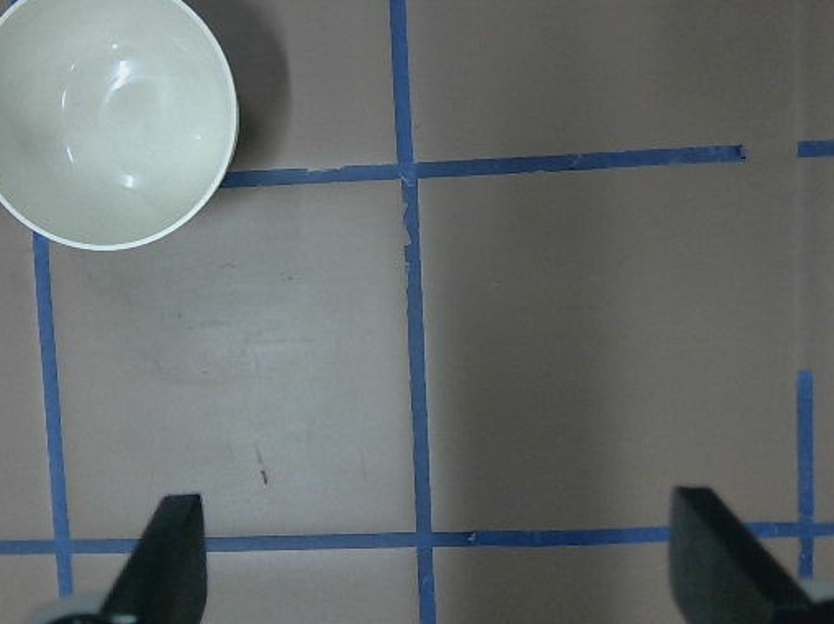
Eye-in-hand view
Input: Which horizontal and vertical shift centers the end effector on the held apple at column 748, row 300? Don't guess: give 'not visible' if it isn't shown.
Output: not visible
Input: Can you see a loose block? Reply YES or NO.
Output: NO
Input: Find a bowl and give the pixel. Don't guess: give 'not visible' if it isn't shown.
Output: column 104, row 108
